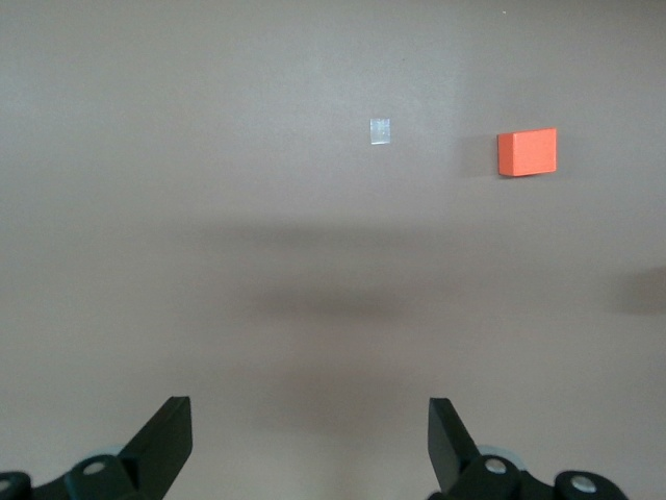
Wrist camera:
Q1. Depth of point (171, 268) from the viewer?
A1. 54.8 cm.

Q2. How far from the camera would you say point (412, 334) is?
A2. 56.3 cm.

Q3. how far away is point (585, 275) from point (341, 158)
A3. 36.2 cm.

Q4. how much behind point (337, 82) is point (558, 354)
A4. 7.6 cm.

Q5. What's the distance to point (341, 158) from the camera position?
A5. 51.1 cm.

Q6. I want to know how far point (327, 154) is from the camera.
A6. 51.0 cm.

